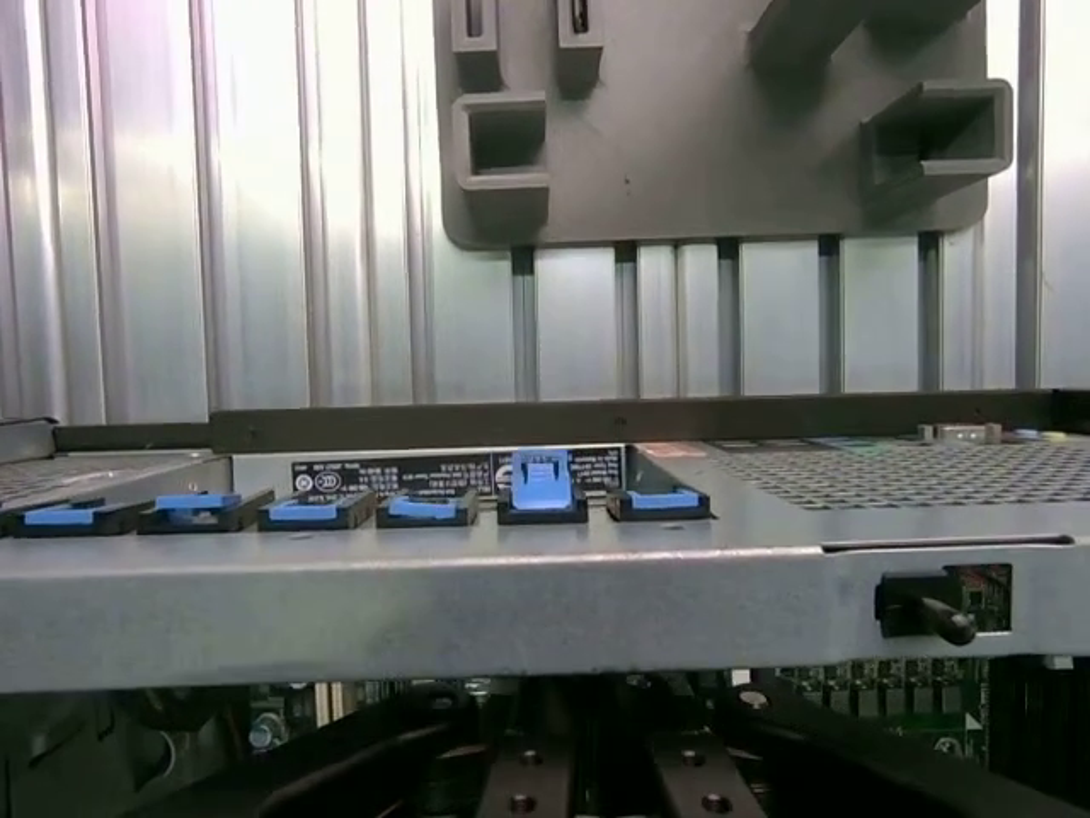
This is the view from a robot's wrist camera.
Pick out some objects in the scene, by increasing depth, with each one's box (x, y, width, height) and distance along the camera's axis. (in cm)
1. metal server chassis: [0, 392, 1090, 300], 9.2 cm
2. black plastic knob: [875, 571, 103, 75], 9.3 cm
3. blue and black latch: [9, 499, 141, 40], 11.0 cm
4. blue and black latch: [257, 491, 119, 41], 11.2 cm
5. blue and black latch: [138, 491, 136, 44], 11.2 cm
6. blue and black latch: [606, 486, 106, 35], 11.3 cm
7. blue and black latch: [376, 491, 103, 37], 11.3 cm
8. blue and black latch: [497, 450, 91, 75], 12.1 cm
9. green circuit board: [777, 660, 211, 107], 24.6 cm
10. gray plastic panel: [434, 0, 578, 247], 24.6 cm

